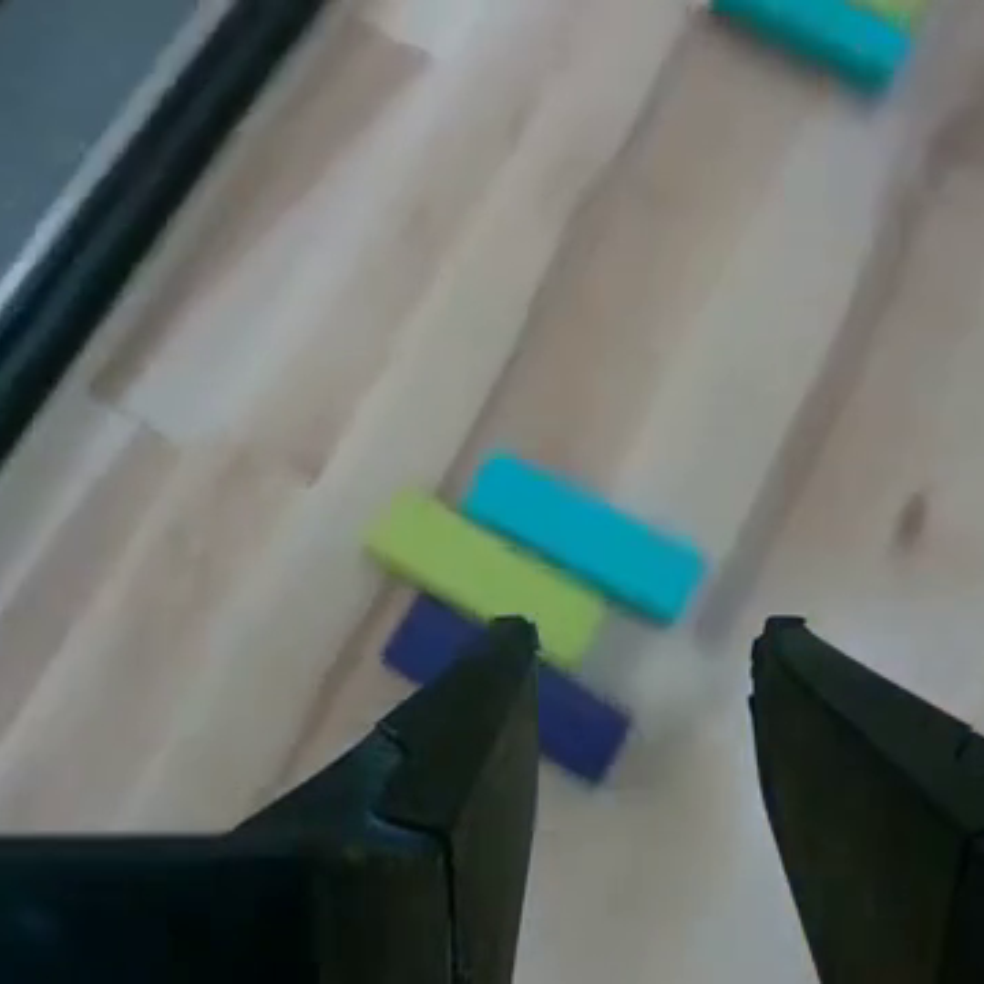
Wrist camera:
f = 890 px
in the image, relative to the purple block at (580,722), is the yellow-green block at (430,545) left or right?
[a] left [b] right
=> a
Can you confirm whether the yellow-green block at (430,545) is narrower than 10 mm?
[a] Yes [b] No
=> b
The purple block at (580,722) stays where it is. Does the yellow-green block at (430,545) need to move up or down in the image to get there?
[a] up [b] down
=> b
